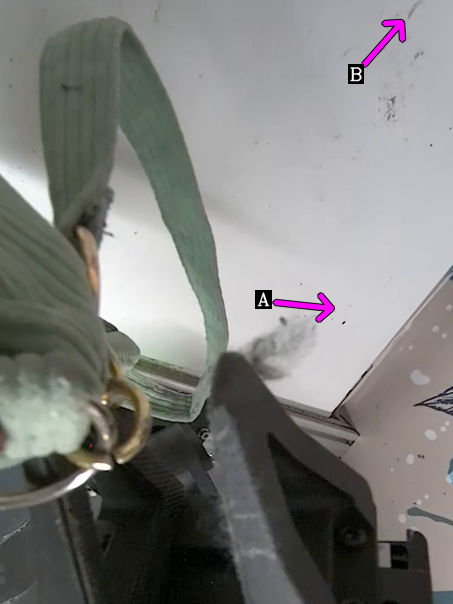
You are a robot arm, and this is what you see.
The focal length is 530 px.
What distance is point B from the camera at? 47.4 centimeters.
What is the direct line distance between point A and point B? 23.6 centimeters.
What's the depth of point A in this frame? 57.8 centimeters.
